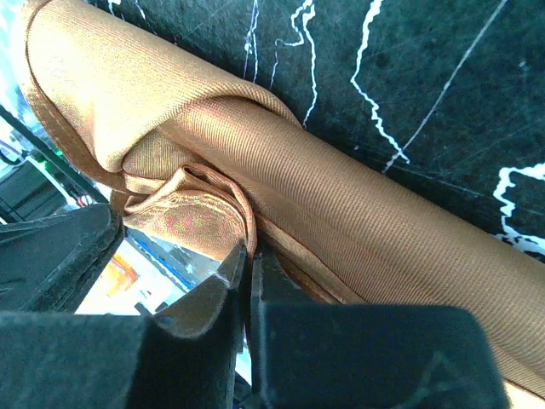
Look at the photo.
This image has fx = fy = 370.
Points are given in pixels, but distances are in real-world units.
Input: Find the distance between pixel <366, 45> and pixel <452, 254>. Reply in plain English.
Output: Approximately 40 millimeters.
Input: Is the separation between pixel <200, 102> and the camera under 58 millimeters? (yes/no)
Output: no
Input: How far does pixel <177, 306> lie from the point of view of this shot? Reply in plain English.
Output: Maybe 82 millimeters.
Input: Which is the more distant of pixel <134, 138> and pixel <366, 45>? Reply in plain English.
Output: Pixel <134, 138> is the more distant one.
